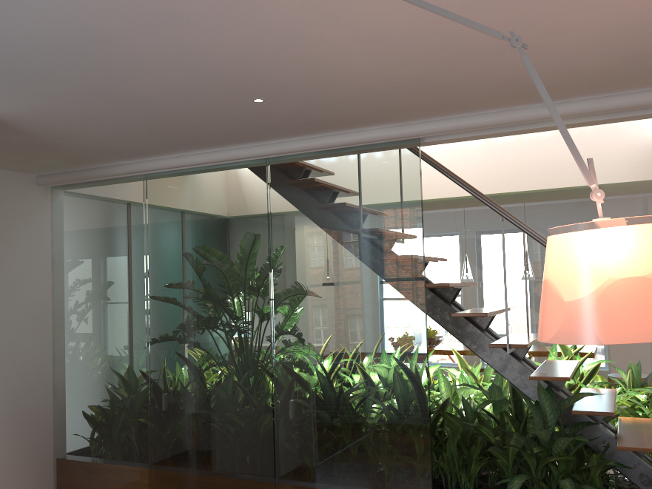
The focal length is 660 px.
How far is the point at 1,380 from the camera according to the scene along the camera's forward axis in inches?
163

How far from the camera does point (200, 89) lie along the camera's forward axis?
273 cm

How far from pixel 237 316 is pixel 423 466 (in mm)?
1356

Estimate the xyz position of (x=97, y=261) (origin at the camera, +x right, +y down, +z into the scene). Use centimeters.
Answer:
(-155, 12, 440)

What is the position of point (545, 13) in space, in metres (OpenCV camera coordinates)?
(0.69, -0.72, 2.09)

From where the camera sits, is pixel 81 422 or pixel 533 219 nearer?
pixel 81 422

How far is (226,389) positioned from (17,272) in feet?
5.44

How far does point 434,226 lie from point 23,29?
173 inches

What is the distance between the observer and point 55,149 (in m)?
3.73

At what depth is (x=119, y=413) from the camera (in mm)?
4263

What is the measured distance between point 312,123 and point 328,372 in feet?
4.44

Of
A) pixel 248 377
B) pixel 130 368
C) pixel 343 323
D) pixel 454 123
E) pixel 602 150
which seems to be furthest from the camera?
pixel 602 150

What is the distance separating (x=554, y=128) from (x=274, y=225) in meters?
1.60

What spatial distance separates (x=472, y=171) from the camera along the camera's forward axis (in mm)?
5687

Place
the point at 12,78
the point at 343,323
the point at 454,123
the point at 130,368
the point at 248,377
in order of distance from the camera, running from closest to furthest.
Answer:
the point at 12,78 < the point at 454,123 < the point at 343,323 < the point at 248,377 < the point at 130,368

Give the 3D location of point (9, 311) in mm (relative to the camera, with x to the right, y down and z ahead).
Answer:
(-2070, 435, 4240)

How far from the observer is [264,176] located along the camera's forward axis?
3854 mm

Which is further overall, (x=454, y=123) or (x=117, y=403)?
(x=117, y=403)

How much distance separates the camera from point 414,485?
339 cm

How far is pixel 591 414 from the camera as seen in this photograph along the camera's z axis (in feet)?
10.8

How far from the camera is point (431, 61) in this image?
2481mm

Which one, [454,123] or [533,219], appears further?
[533,219]

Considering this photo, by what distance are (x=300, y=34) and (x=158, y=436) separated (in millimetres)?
2861
